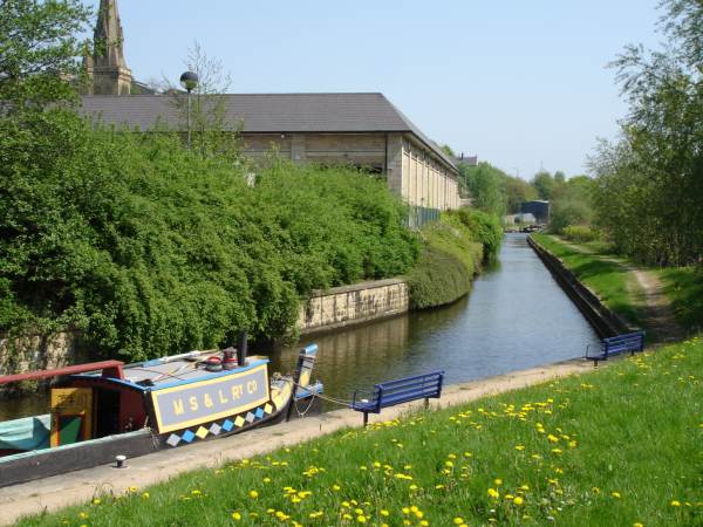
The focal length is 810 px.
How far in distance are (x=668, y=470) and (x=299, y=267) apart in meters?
18.5

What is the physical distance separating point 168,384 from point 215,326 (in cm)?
767

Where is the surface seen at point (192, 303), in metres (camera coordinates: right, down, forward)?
(-3.82, 0.97, 19.38)

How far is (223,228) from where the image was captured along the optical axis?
22.3 metres

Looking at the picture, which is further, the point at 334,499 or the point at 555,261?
the point at 555,261

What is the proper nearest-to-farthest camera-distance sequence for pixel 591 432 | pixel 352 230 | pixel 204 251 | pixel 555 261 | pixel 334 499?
1. pixel 334 499
2. pixel 591 432
3. pixel 204 251
4. pixel 352 230
5. pixel 555 261

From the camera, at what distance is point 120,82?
71000 mm

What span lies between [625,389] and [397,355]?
13329 mm

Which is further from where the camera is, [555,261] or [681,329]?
[555,261]

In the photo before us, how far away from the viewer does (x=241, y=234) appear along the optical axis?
23.4m

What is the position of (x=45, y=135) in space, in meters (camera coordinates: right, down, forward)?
(-6.59, -2.76, 17.34)

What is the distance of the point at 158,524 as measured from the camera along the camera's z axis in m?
6.46

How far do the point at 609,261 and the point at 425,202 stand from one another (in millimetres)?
12242

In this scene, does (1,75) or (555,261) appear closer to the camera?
(1,75)

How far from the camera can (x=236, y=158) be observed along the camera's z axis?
3169cm

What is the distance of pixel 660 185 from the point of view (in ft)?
86.2

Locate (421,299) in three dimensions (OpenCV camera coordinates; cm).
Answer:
(304, 156, 3509)

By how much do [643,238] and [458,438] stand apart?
130 feet

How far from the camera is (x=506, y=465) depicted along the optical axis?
7363 millimetres

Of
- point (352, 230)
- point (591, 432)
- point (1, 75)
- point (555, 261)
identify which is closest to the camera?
point (591, 432)

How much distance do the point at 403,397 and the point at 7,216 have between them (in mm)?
9473

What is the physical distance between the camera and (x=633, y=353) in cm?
1839

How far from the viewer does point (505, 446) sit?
798 cm
